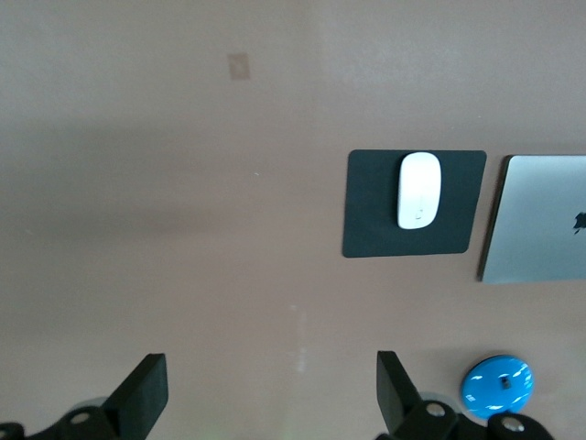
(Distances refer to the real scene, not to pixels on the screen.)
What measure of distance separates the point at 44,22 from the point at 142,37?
0.328 feet

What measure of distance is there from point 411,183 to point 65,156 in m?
0.446

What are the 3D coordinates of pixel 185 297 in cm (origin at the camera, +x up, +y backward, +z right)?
(-10.8, -52.0, -16.2)

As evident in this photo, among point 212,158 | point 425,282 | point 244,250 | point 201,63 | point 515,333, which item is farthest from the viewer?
point 515,333

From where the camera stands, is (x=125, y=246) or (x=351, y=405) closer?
(x=125, y=246)

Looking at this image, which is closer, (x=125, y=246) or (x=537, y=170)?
(x=125, y=246)

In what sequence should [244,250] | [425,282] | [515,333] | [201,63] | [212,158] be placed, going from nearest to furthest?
1. [201,63]
2. [212,158]
3. [244,250]
4. [425,282]
5. [515,333]

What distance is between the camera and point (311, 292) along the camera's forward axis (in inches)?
21.45

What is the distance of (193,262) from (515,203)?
481mm

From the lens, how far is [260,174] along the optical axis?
0.470 m

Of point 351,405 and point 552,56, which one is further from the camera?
point 351,405

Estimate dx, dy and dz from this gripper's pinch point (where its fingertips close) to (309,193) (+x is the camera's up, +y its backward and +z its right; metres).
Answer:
(0.103, -0.324, 0.030)

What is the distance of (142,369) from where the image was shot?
134 millimetres

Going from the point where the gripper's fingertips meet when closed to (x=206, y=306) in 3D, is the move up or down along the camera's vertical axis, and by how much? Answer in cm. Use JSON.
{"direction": "down", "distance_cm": 6.1}

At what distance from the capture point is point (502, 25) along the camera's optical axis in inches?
17.35

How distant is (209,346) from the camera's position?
0.553 m

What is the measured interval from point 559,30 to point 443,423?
55.4 cm

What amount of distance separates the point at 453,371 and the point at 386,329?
17.5 cm

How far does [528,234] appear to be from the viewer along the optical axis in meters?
0.551

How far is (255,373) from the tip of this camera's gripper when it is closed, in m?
0.462

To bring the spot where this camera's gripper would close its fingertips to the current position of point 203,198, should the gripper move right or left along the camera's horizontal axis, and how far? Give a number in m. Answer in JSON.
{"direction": "left", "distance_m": 0.112}

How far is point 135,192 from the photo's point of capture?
45.6cm

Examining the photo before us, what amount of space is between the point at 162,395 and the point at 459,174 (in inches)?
19.07

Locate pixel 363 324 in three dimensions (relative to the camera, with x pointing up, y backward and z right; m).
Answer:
(-0.163, -0.580, 0.111)

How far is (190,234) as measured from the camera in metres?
0.487

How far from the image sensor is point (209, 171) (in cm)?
46.0

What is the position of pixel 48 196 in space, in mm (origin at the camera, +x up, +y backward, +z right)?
(35, -445, -313)
